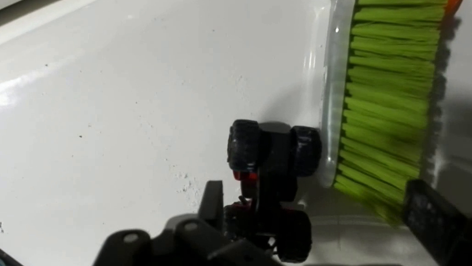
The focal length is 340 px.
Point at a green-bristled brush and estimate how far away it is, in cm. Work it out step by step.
Position in the image: (383, 37)
Edges: (325, 91), (428, 108)
Size in the image = √((428 − 325)² + (108 − 91)²) = 104 px
Actual size ≈ 6.0 cm
Depth = focal length × actual size ÷ size in the image = 340 × 6.0 ÷ 104 = 19.6 cm
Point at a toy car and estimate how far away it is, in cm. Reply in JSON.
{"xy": [273, 157], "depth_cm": 19.4}
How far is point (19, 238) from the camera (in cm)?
22.7
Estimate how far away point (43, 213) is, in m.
0.23
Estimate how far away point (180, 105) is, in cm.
22.4
